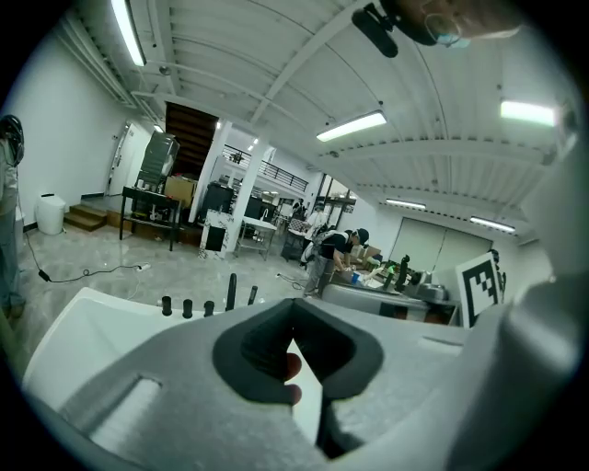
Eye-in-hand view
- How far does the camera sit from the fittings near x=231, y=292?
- Approximately 57.3 centimeters.
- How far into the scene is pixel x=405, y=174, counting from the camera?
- Approximately 253.1 centimeters.
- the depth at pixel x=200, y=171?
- Approximately 354.5 centimeters.
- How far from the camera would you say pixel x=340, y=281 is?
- Approximately 127.0 centimeters.
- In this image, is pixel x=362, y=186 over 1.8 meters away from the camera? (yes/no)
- Yes.
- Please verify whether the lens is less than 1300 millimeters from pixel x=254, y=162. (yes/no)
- No.
